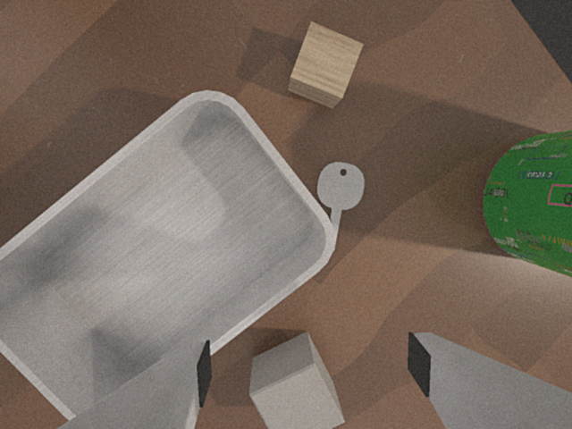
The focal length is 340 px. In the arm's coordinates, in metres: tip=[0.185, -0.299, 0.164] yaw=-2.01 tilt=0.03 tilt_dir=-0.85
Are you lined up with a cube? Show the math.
Cube: pixel (294, 387)
Going straight down, the gripper lands at: (293, 277)
Gap right in the picture ~ -0.003 m
Gap up in the picture ~ -0.045 m
Picture right, in the arm's axes = (cos(yaw), sin(yaw)) = (cos(-2.01), sin(-2.01)) = (-0.425, -0.905)
Picture up, in the arm's axes = (-sin(yaw), cos(yaw)) = (0.905, -0.425)
Move = gap right * picture right + gap up * picture up = -0.003 * (-0.425, -0.905) + (-0.045) * (0.905, -0.425) = (-0.039, 0.022) m
Target = tip + move = (0.185, -0.299) + (-0.039, 0.022) = (0.146, -0.277) m
Distance to move = sqrt((-0.039)**2 + 0.022**2) = 0.045 m
Lined up (within 0.02 m)? 0.045 >= 0.02, so no
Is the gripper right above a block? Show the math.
Block: pixel (324, 65)
Going straight down, the gripper lands at: (293, 277)
Gap right in the picture ~ 0.016 m
Gap up in the picture ~ 0.110 m
Picture right, in the arm's axes = (cos(yaw), sin(yaw)) = (cos(-2.01), sin(-2.01)) = (-0.425, -0.905)
Picture up, in the arm's axes = (-sin(yaw), cos(yaw)) = (0.905, -0.425)
Move = gap right * picture right + gap up * picture up = 0.016 * (-0.425, -0.905) + 0.110 * (0.905, -0.425) = (0.093, -0.061) m
Target = tip + move = (0.185, -0.299) + (0.093, -0.061) = (0.278, -0.360) m
Distance to move = sqrt(0.093**2 + (-0.061)**2) = 0.111 m
Lined up (within 0.02 m)? 0.111 >= 0.02, so no
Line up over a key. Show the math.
Key: pixel (340, 189)
Going straight down, the gripper lands at: (293, 277)
Gap right in the picture ~ 0.027 m
Gap up in the picture ~ 0.050 m
Picture right, in the arm's axes = (cos(yaw), sin(yaw)) = (cos(-2.01), sin(-2.01)) = (-0.425, -0.905)
Picture up, in the arm's axes = (-sin(yaw), cos(yaw)) = (0.905, -0.425)
Move = gap right * picture right + gap up * picture up = 0.027 * (-0.425, -0.905) + 0.050 * (0.905, -0.425) = (0.034, -0.046) m
Target = tip + move = (0.185, -0.299) + (0.034, -0.046) = (0.219, -0.345) m
Distance to move = sqrt(0.034**2 + (-0.046)**2) = 0.057 m
Lined up already (within 0.02 m)? 0.057 >= 0.02, so no
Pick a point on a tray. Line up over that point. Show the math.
Tray: pixel (157, 253)
Going straight down, the gripper lands at: (293, 277)
Gap right in the picture ~ -0.076 m
Gap up in the picture ~ 0.018 m
Picture right, in the arm's axes = (cos(yaw), sin(yaw)) = (cos(-2.01), sin(-2.01)) = (-0.425, -0.905)
Picture up, in the arm's axes = (-sin(yaw), cos(yaw)) = (0.905, -0.425)
Move = gap right * picture right + gap up * picture up = -0.076 * (-0.425, -0.905) + 0.018 * (0.905, -0.425) = (0.049, 0.061) m
Target = tip + move = (0.185, -0.299) + (0.049, 0.061) = (0.234, -0.238) m
Distance to move = sqrt(0.049**2 + 0.061**2) = 0.078 m
Lined up already (within 0.02 m)? 0.078 >= 0.02, so no
